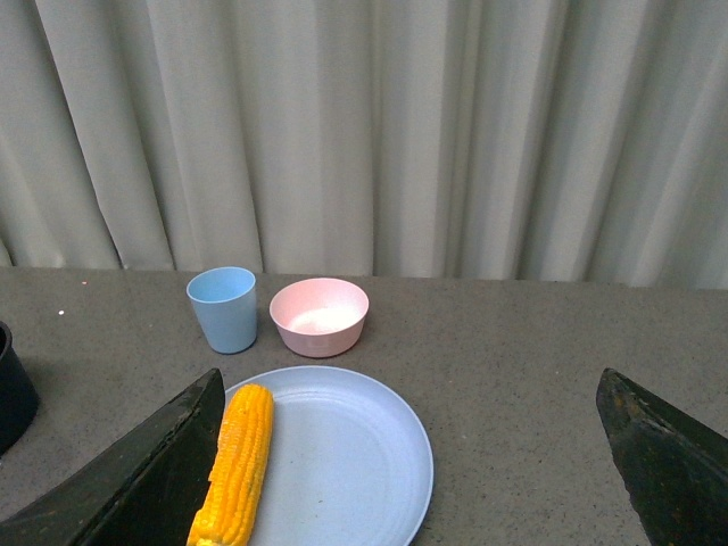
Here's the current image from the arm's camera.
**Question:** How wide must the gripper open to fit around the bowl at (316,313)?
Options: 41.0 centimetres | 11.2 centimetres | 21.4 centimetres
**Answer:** 11.2 centimetres

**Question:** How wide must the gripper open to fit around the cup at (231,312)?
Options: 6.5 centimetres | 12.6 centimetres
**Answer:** 6.5 centimetres

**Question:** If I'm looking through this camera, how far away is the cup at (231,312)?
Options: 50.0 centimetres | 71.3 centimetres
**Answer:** 50.0 centimetres

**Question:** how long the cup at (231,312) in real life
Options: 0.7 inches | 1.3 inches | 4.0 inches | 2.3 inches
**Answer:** 4.0 inches

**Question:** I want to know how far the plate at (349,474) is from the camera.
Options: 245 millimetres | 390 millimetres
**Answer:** 390 millimetres

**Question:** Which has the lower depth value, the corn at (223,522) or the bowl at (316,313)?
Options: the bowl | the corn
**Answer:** the corn

